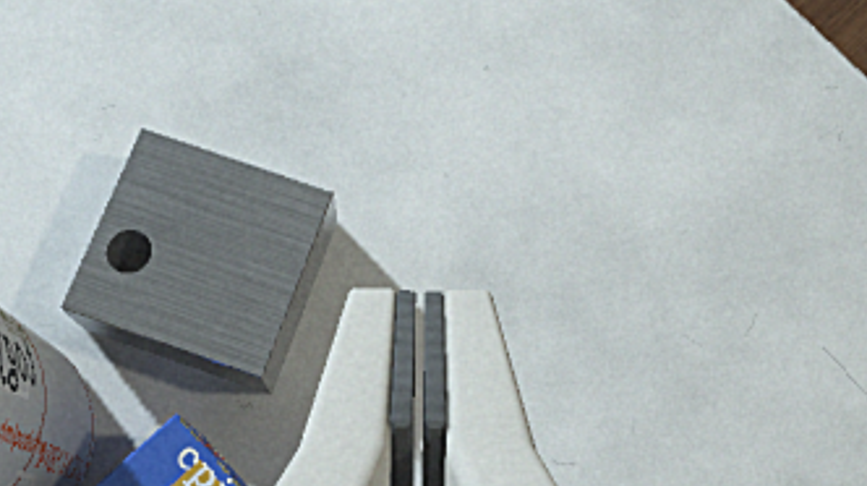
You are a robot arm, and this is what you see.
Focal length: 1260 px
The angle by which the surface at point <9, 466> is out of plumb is 0 deg.
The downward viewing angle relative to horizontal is 75 deg.
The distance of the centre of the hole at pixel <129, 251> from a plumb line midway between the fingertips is 11 cm.
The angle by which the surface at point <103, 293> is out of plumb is 90 deg.
